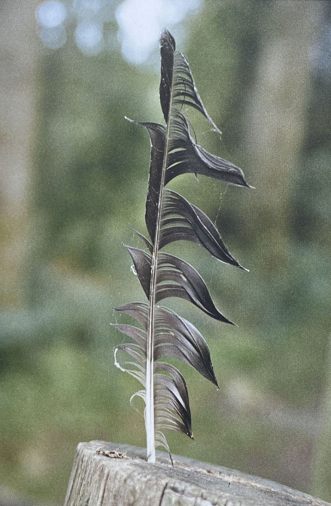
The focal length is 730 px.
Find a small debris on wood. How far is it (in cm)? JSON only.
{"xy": [111, 453], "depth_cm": 29.3}
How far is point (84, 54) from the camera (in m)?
0.367
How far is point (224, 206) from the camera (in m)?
0.360
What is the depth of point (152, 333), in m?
0.311
